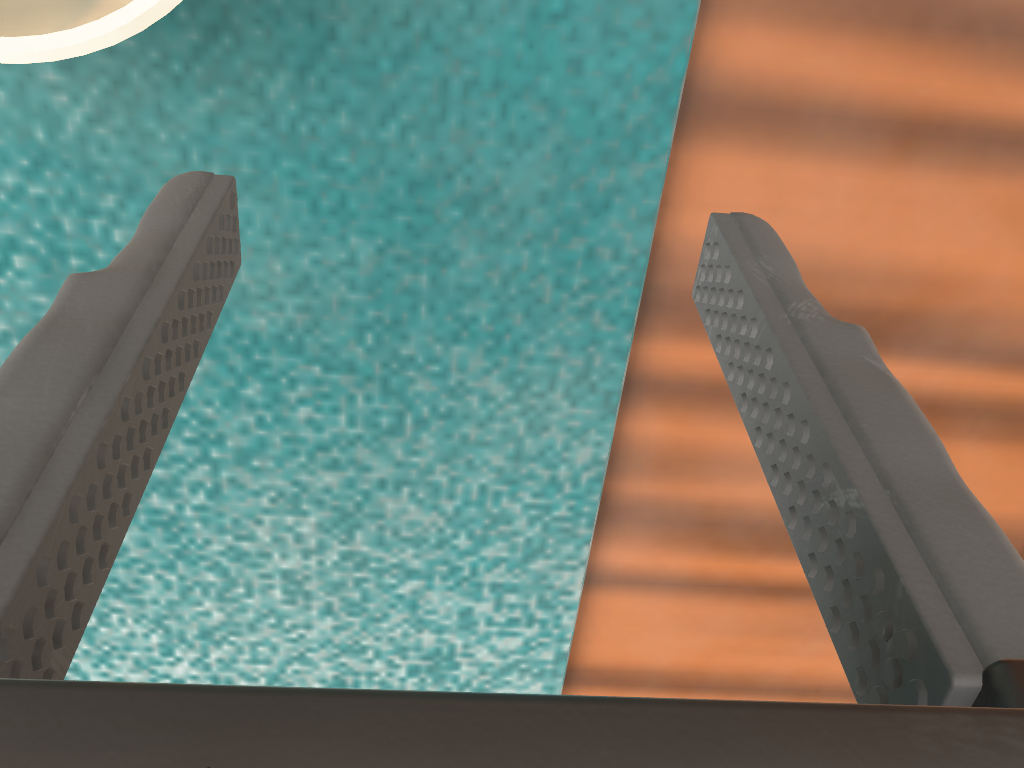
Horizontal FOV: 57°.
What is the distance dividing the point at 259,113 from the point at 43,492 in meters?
0.163

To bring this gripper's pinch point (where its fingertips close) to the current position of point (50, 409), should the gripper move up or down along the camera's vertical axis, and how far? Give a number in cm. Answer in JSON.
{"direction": "down", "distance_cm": 2.8}

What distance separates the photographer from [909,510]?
10.0cm

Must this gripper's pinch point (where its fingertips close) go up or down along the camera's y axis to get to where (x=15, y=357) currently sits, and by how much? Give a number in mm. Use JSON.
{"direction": "down", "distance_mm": 23}

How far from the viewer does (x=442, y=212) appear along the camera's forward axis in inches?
9.85

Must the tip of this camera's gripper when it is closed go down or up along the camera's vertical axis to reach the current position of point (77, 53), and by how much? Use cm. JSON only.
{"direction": "up", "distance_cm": 2.5}

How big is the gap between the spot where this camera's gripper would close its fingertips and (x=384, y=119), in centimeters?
8.4

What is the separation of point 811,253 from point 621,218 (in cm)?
6.1

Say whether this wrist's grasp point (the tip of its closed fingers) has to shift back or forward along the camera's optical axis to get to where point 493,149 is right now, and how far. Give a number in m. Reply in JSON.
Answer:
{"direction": "forward", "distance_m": 0.075}

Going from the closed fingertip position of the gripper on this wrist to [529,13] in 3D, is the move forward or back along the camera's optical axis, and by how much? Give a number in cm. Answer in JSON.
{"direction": "forward", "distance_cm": 5.7}

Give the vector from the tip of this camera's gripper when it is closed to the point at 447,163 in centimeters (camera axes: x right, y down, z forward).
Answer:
(-1.0, -3.1, 7.6)

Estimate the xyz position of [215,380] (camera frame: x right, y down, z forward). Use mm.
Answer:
(-87, -1, 277)

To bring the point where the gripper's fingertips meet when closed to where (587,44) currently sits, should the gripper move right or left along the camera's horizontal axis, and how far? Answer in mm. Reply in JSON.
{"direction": "right", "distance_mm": 25}

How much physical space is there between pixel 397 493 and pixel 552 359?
7.0cm

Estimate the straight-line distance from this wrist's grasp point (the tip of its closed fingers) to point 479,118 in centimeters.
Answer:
8.1

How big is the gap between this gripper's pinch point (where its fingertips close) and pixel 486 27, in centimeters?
8.2

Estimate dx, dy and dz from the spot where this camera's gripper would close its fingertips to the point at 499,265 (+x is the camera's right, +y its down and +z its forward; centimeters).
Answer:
(0.3, -0.7, 9.4)

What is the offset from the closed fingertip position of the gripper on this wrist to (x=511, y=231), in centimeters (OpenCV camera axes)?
(0.6, -1.5, 8.8)

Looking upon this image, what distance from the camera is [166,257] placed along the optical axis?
5.18 inches

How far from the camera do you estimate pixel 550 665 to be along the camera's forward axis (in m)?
0.355
